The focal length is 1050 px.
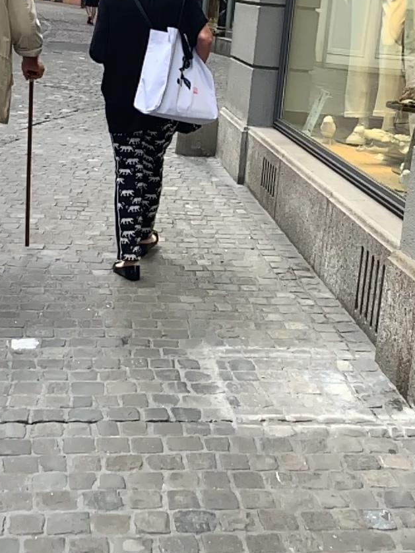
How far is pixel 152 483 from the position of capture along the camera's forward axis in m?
2.92

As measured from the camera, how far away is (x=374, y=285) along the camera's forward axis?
13.3 feet

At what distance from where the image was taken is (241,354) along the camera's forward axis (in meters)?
3.88

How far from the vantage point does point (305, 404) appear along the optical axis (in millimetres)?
3498

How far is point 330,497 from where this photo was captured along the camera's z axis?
2913mm

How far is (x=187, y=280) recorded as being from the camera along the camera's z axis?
15.5 feet

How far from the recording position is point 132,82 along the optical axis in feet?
14.5
